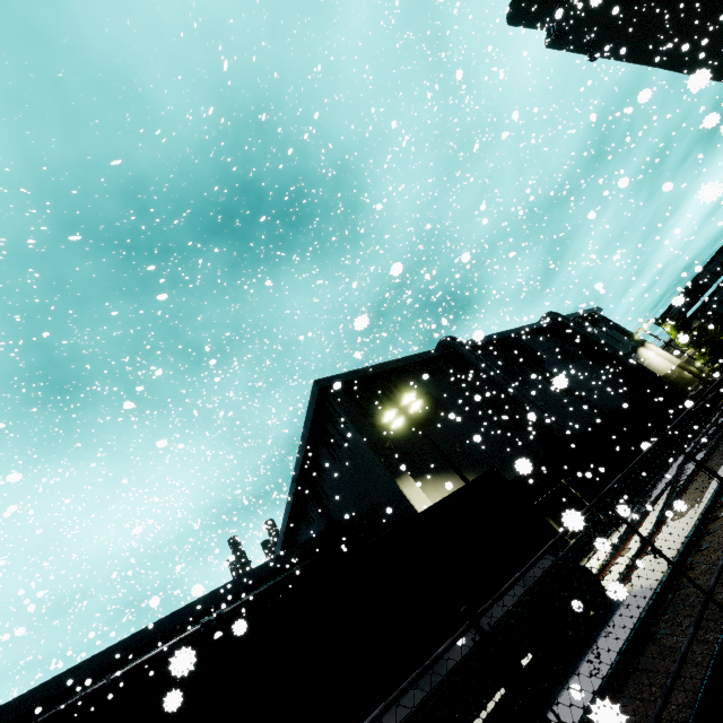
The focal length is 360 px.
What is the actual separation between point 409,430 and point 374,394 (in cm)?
339

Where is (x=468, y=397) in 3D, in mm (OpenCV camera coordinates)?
(7826, 2609, 26500)

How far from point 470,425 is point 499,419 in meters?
2.23

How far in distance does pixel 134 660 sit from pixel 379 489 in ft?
49.7

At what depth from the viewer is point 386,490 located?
20406 millimetres

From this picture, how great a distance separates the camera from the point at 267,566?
22844mm

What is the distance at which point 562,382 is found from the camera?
4191 millimetres

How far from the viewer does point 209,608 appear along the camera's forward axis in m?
20.7

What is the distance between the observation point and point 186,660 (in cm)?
266

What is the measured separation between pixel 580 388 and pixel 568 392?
1265 millimetres

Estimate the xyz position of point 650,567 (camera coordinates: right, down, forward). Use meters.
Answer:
(7.29, 5.21, 9.13)

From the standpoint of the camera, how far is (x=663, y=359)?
4084cm

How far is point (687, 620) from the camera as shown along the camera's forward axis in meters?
5.59

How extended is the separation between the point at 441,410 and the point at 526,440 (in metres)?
5.78

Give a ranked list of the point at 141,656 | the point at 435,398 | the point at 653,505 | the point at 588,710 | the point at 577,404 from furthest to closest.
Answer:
the point at 577,404 → the point at 435,398 → the point at 141,656 → the point at 653,505 → the point at 588,710

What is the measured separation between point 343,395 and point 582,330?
1105 inches

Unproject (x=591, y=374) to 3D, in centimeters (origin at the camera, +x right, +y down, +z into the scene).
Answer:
(2160, 122, 3397)

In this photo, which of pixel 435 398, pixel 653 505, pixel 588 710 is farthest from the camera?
pixel 435 398

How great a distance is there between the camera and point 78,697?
53.5 ft

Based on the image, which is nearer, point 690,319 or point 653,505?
point 653,505

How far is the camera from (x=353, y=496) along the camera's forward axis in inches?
932

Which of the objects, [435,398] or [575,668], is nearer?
[575,668]

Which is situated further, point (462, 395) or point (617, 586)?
point (462, 395)
